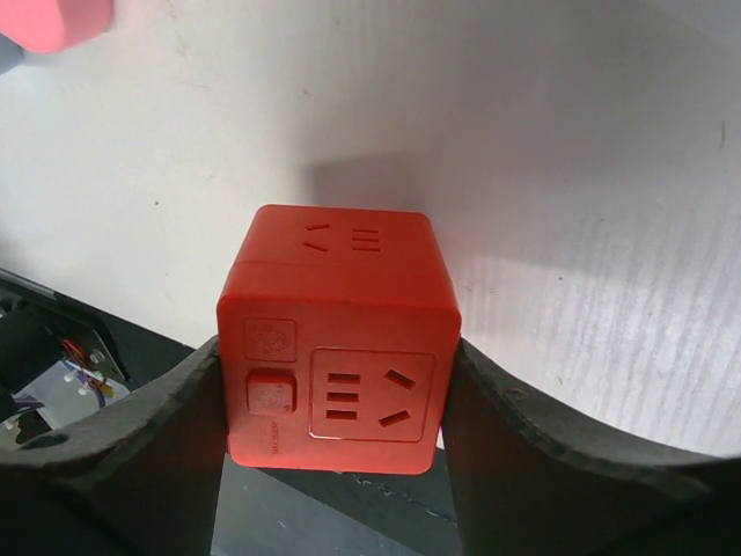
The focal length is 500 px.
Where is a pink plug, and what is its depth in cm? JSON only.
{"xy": [46, 23], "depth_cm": 17.1}
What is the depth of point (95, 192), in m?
0.279
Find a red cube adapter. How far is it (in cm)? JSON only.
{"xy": [339, 317], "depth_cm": 11.3}
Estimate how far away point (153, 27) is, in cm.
18.4
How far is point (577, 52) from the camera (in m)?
0.122
